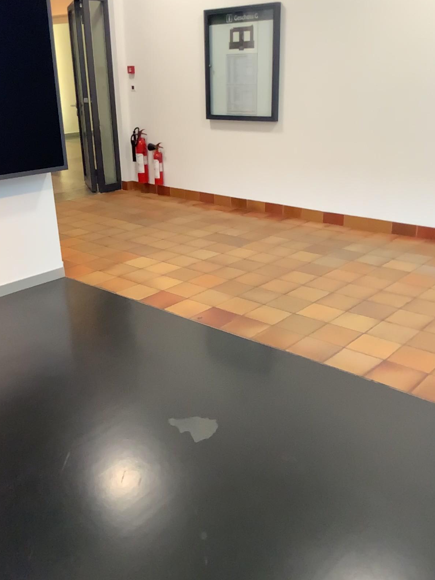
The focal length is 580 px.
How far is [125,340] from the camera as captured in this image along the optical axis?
348 cm

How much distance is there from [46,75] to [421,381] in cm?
302

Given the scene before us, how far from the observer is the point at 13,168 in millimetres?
3785

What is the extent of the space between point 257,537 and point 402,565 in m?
0.48

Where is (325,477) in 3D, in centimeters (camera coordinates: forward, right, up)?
(230, 43, -74)

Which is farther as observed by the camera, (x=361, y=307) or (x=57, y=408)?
(x=361, y=307)

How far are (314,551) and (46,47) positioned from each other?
340 cm

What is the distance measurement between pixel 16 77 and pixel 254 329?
2219mm

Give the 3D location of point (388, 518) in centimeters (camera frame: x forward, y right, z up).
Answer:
(208, 61, -82)

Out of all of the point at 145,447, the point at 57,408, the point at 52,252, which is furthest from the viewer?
the point at 52,252

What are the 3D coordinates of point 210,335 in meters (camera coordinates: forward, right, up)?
(3.56, -0.04, -0.28)

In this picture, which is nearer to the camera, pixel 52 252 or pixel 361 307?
pixel 361 307

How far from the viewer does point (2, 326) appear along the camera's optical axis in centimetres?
368

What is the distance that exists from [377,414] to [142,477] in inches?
44.8

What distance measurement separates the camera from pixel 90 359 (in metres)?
3.25

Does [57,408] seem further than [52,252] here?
No

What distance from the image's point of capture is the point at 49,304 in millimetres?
4009

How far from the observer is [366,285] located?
4.28 m

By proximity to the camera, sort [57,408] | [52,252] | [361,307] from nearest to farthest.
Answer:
[57,408] → [361,307] → [52,252]

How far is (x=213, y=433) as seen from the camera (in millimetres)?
2578

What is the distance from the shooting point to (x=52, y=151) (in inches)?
158

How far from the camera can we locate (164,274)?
15.0 feet

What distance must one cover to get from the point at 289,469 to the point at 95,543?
81 cm
